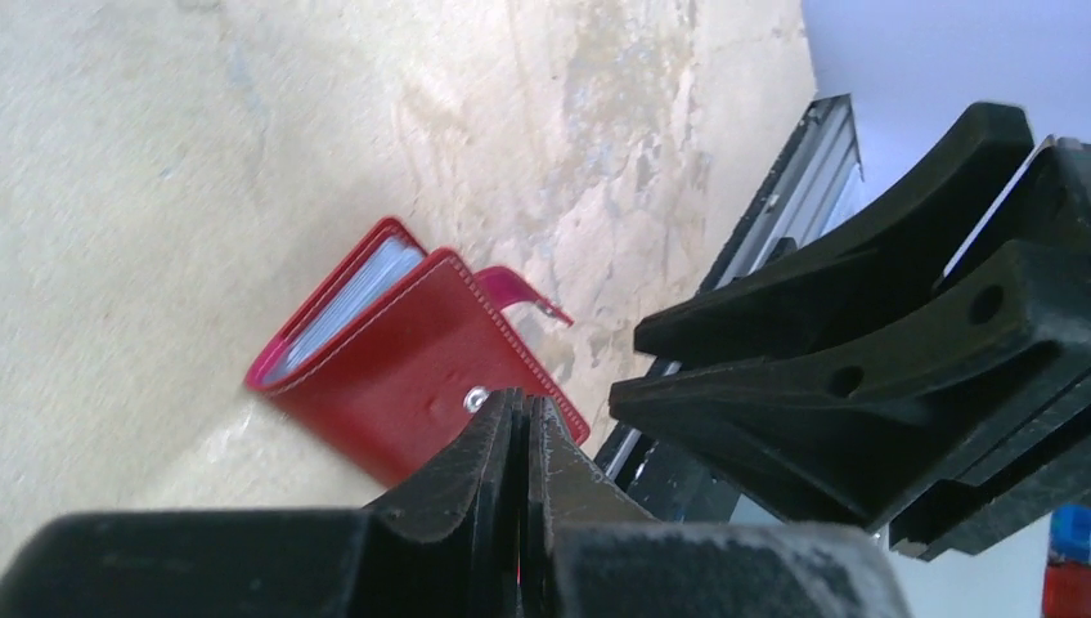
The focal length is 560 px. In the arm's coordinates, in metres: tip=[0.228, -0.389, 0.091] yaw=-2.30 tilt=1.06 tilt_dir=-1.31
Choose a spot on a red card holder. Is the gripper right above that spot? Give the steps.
Red card holder: pixel (380, 392)
Going straight down, the gripper lands at: (428, 382)
Gap right in the picture ≈ -0.014 m
Gap up in the picture ≈ -0.002 m
Picture right, in the arm's axes = (cos(yaw), sin(yaw)) = (cos(-2.30), sin(-2.30)) = (-0.666, -0.746)
Picture up, in the arm's axes = (-sin(yaw), cos(yaw)) = (0.746, -0.666)
Move = gap right × picture right + gap up × picture up = -0.014 × (-0.666, -0.746) + (-0.002) × (0.746, -0.666) = (0.008, 0.012) m
Goal = tip + move = (0.228, -0.389) + (0.008, 0.012) = (0.236, -0.377) m
Distance to move = √(0.008² + 0.012²) = 0.014 m
Lined up (within 0.02 m)? 0.014 < 0.02, so yes
